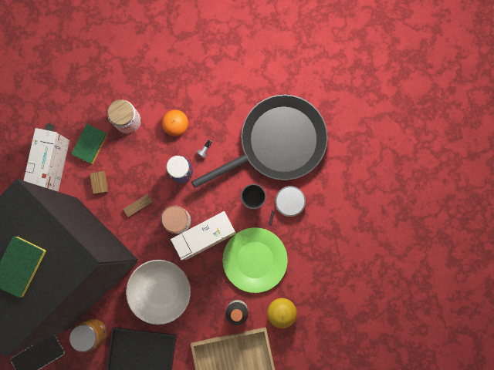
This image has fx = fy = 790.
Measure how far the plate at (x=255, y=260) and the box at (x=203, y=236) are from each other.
Approx. 0.25 m.
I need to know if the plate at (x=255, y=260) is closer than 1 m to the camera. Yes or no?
No.
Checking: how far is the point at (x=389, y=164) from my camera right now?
Approx. 2.24 m.
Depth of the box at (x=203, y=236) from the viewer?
Approx. 2.01 m.
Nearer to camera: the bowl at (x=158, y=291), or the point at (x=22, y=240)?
The point at (x=22, y=240).
